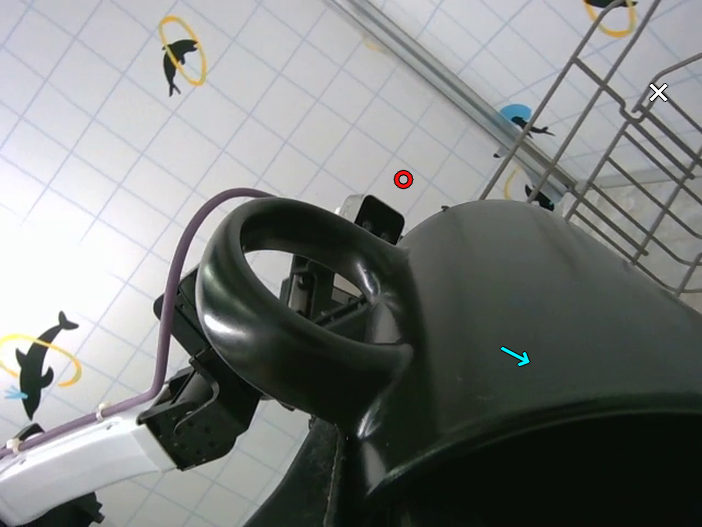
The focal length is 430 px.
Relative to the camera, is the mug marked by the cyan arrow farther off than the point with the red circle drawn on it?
no
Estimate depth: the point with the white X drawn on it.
It's roughly 15.1 inches from the lens.
